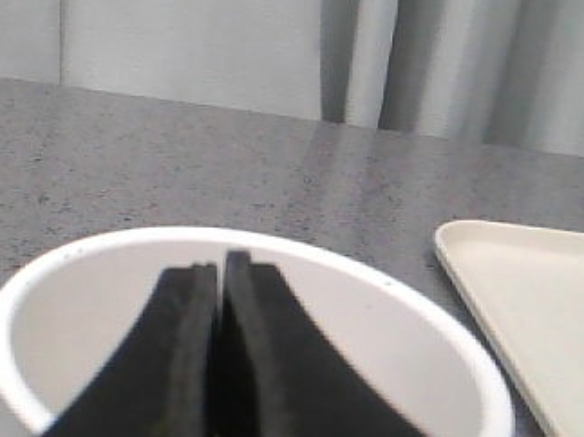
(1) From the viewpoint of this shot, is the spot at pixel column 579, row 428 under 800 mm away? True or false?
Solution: True
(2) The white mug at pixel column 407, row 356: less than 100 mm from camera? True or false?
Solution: False
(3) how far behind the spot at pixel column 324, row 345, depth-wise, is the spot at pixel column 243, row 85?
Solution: 534 mm
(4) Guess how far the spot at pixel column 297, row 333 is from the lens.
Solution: 100 mm
